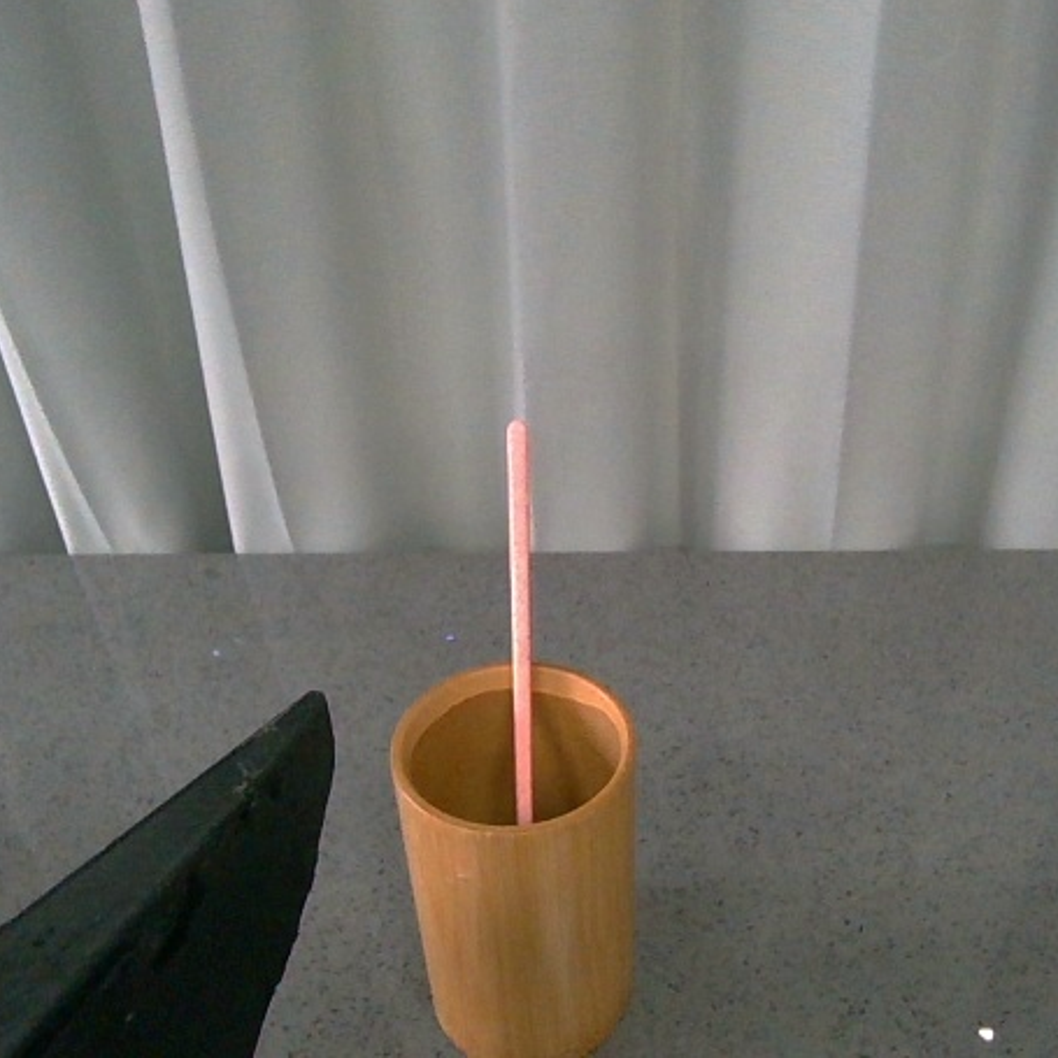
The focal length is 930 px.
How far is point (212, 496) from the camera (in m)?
0.670
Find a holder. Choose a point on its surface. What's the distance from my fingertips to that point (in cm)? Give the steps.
Where the fingertips would meet: pixel (689, 719), depth ~ 10.0 cm
Holder: pixel (517, 861), depth ~ 28.4 cm
Ahead = object depth - fingertip depth = 28.4 - 10.0 = 18.4 cm
Right of the fingertips ~ -3.8 cm
Down from the fingertips ~ 8.5 cm
Straight-line distance = sqrt(ahead**2 + right**2 + down**2) = sqrt(18.4**2 + (-3.8)**2 + 8.5**2) = 20.6 cm
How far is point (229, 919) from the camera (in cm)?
7.8
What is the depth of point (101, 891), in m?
0.069
